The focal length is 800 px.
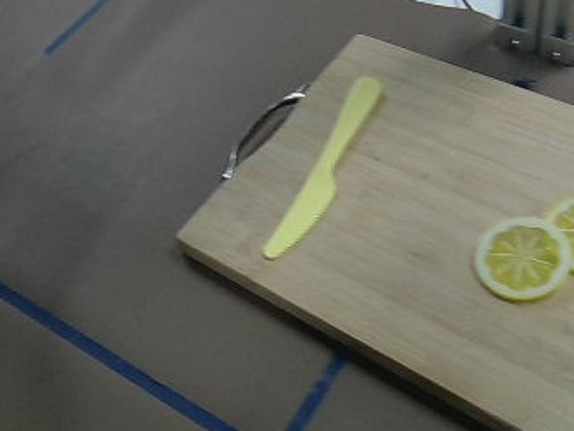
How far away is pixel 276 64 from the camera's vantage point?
2.214 feet

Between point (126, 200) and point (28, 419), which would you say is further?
point (126, 200)

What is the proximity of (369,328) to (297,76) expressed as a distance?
255mm

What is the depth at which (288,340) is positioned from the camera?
51.0 cm

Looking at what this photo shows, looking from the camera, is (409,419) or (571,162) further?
(571,162)

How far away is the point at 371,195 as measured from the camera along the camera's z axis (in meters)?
0.554

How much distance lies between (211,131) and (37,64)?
201 mm

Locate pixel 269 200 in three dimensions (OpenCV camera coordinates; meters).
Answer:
(-0.012, -0.010, 0.565)

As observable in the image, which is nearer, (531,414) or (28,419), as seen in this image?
(531,414)

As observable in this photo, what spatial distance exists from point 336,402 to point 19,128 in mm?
375

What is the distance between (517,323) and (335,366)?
0.371 feet

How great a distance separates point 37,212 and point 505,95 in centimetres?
36.5

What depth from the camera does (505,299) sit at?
487 millimetres

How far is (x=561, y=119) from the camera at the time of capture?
1.865 ft

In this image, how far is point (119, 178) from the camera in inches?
24.48

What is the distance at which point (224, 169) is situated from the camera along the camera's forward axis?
0.611m

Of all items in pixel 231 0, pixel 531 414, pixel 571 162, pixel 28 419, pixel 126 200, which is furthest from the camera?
pixel 231 0

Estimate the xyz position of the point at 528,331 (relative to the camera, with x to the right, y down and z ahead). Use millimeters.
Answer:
(143, 69, 473)

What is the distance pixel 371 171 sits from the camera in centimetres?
56.7

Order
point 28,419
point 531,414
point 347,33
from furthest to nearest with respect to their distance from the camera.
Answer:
point 347,33, point 28,419, point 531,414

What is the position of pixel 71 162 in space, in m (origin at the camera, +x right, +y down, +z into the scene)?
(-0.174, -0.042, 0.641)

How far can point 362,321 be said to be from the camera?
49.4 cm

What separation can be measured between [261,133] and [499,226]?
20.4 cm
